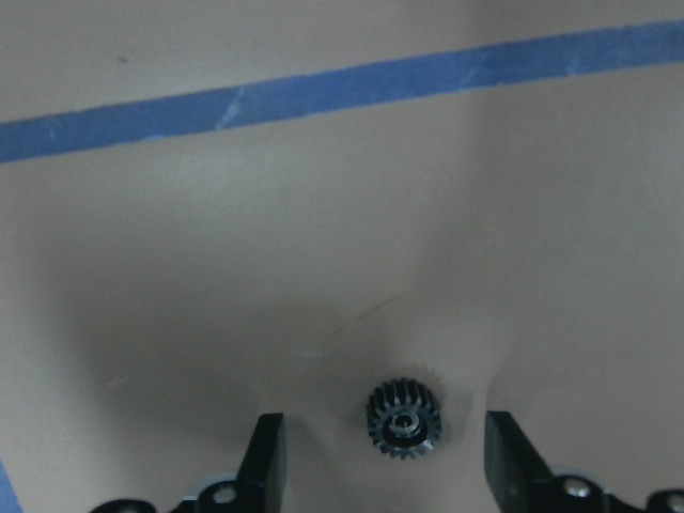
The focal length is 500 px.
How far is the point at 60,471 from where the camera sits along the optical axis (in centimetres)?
16.4

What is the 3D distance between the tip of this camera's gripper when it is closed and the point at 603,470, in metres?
0.075

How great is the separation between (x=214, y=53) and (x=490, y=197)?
8.1 cm

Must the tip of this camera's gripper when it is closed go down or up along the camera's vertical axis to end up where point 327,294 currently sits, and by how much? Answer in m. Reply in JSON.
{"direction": "up", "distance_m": 0.047}

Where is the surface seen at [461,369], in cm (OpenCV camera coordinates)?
(3.6, 3.4, 15.2)

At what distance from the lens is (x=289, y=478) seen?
0.542 feet

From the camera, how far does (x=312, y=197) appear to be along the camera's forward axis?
13.5 centimetres

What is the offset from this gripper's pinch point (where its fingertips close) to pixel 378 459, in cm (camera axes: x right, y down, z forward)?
(-0.1, 0.8, 0.2)

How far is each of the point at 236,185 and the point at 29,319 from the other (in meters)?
0.076

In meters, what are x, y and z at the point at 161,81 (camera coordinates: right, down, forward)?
(-0.047, -0.045, 0.126)

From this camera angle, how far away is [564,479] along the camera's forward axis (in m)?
0.111

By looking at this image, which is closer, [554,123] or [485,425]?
[554,123]

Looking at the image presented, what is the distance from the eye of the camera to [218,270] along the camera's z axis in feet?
0.466

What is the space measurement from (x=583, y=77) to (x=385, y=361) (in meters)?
0.095

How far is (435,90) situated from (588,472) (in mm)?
134

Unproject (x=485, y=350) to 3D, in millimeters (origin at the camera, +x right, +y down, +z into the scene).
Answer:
(43, 28, 150)

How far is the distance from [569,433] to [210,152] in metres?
0.140

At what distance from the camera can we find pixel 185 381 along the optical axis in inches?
6.04

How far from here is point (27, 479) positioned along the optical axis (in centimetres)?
16.5

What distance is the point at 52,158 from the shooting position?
0.433 ft

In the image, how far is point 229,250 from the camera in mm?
140

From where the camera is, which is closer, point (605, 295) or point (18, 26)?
point (18, 26)

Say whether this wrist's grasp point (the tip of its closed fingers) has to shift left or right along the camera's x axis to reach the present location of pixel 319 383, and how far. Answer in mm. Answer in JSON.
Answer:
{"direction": "left", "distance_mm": 20}

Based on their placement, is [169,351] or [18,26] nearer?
[18,26]

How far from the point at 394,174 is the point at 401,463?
95 mm
